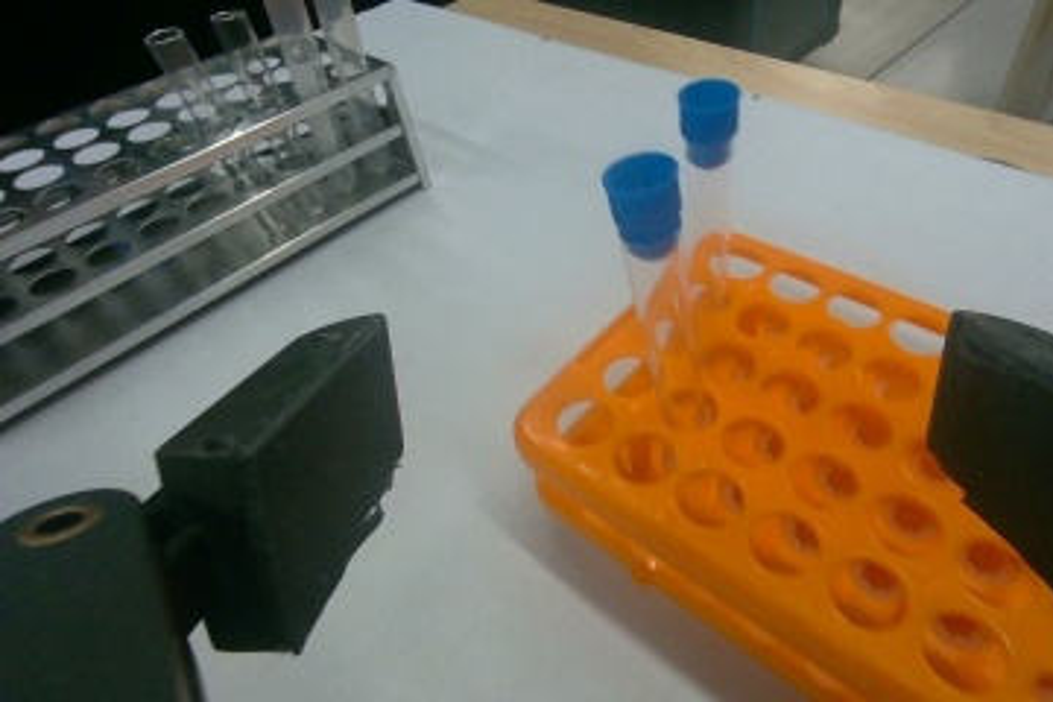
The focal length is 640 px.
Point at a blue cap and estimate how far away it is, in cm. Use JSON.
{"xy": [709, 97], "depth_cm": 16.5}
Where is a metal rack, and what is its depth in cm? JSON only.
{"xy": [136, 229], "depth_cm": 28.7}
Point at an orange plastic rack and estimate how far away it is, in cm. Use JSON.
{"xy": [785, 513], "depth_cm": 16.8}
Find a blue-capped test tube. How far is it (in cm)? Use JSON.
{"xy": [639, 179], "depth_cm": 13.7}
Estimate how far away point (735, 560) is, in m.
0.159
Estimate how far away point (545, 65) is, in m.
0.485
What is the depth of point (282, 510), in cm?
6.7
